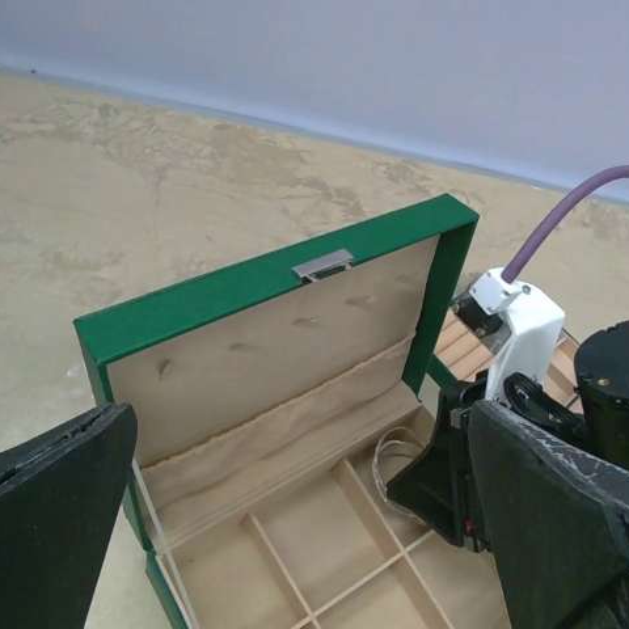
Input: Determine if the end effector, advanced 7 cm along its pointing direction, would still be short of the lid @ (270,343).
Output: Yep.
Input: Does the lid @ (270,343) lie on the left-hand or right-hand side of the gripper?
Output: Going by the photo, left.
